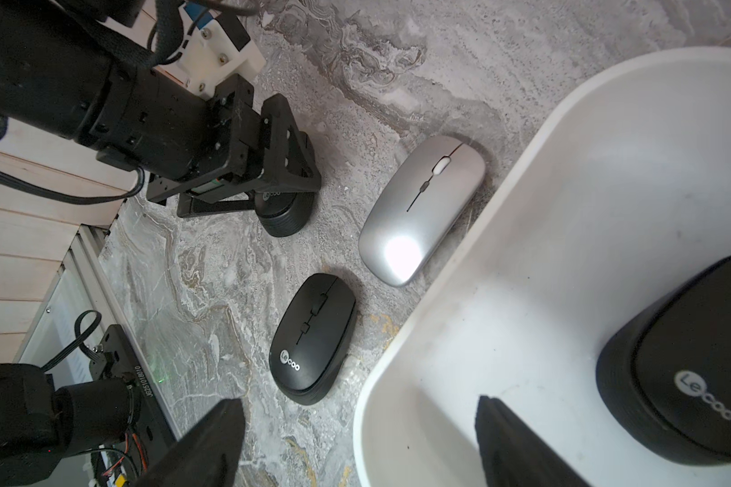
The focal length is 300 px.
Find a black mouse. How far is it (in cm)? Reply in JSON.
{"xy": [317, 323], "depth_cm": 22.8}
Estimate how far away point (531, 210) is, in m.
0.197
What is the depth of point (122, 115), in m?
0.164
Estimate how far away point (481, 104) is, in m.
0.227
